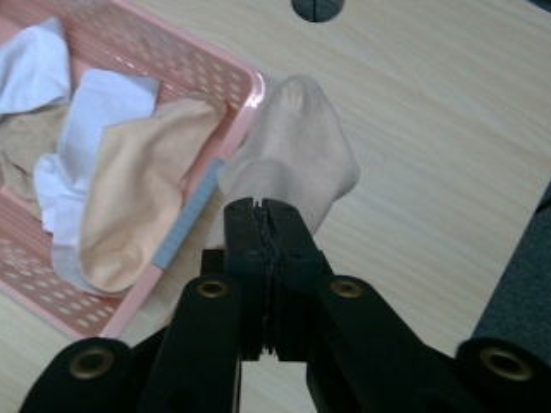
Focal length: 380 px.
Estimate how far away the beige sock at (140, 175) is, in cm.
30.2
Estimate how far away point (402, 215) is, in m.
0.313
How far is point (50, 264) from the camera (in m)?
0.312
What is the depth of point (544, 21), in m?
0.327
